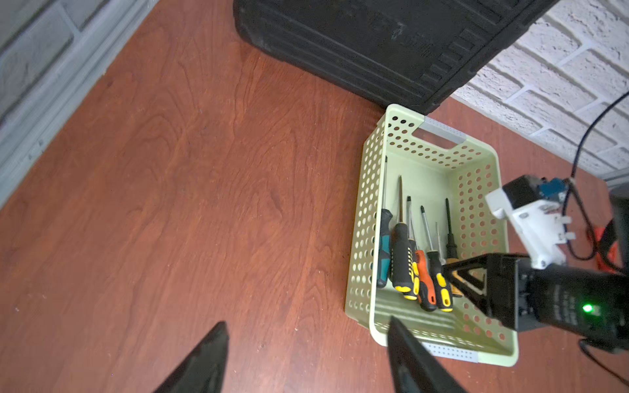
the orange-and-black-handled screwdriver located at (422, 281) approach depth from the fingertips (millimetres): 178
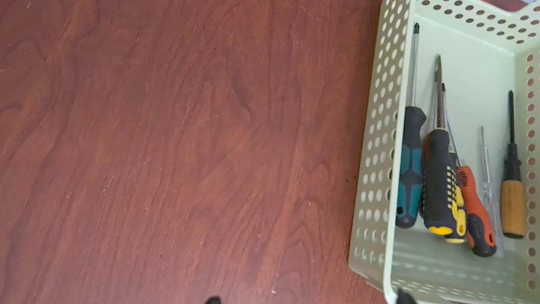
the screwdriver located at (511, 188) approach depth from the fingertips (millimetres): 220
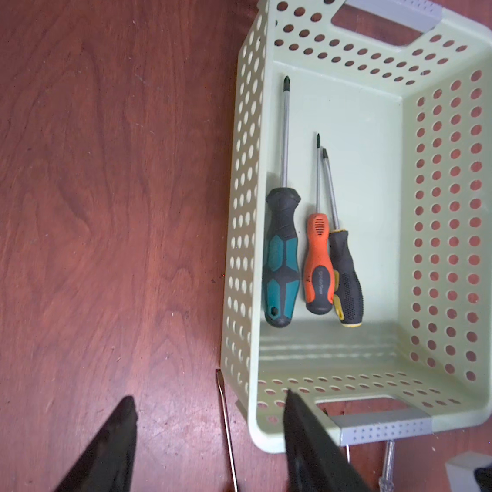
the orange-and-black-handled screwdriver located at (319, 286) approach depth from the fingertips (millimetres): 146
